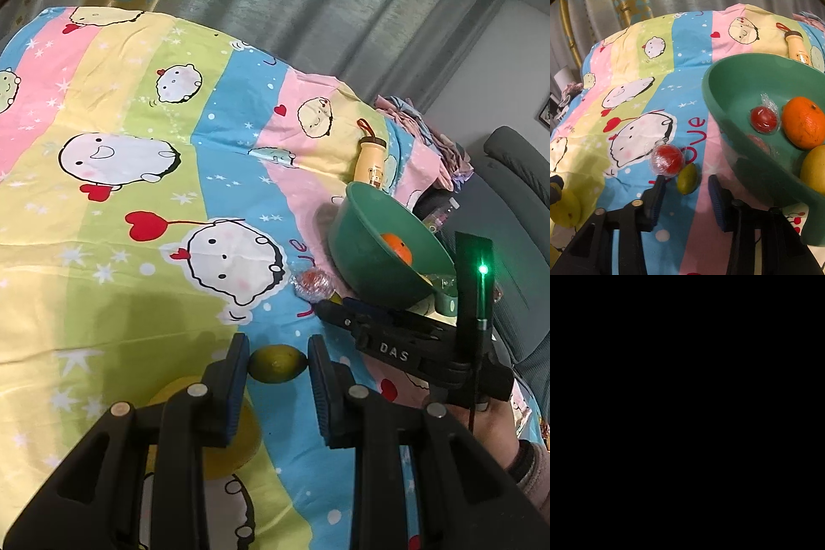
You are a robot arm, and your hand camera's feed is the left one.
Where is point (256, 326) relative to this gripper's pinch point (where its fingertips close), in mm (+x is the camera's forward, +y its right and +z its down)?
(67, -18, 4)

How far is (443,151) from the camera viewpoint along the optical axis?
0.645 m

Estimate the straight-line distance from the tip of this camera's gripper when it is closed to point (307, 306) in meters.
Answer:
0.112

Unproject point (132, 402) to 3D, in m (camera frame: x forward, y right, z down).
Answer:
(0.120, -0.082, 0.073)

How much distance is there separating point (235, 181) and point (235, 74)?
0.727 feet

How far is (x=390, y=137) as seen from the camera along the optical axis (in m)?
0.592

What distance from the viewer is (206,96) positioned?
35.4 cm

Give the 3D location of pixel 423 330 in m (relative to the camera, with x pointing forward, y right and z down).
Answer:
(0.204, 0.135, 0.050)

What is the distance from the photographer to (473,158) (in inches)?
34.45

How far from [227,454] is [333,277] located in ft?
0.757

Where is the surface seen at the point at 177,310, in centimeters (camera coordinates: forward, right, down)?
(17.5, -7.0, 2.5)

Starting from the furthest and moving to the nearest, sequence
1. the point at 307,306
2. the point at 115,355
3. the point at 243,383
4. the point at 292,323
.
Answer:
the point at 307,306
the point at 292,323
the point at 115,355
the point at 243,383

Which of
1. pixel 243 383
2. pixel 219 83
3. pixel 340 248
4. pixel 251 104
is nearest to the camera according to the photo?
pixel 243 383

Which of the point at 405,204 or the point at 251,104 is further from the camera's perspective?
the point at 405,204

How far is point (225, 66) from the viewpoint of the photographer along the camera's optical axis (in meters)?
0.333

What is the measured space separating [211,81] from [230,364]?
443mm

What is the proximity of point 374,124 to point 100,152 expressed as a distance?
23.70 inches

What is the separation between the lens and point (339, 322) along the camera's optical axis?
21.5 centimetres

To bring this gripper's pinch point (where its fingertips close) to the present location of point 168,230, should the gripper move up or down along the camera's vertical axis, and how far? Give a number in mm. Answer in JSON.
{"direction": "up", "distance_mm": 76}

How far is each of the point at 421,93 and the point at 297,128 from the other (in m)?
1.198

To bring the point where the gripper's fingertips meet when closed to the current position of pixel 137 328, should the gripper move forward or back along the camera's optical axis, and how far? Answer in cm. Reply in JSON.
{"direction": "forward", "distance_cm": 2.1}

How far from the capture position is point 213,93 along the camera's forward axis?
1.163ft

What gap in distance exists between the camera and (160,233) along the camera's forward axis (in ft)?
0.702

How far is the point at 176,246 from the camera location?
21.4 cm

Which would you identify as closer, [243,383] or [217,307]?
[243,383]

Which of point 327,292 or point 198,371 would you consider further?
point 327,292

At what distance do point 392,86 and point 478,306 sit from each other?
4.411 ft
